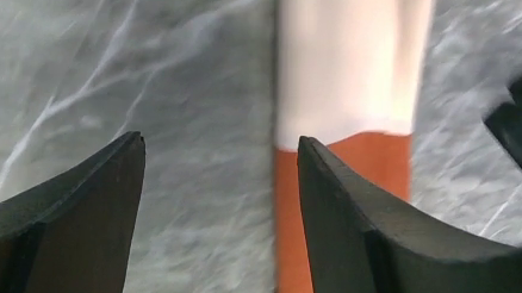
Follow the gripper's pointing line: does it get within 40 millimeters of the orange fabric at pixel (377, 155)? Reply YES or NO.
NO.
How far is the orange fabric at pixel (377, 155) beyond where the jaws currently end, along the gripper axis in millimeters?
Approximately 44 millimeters.
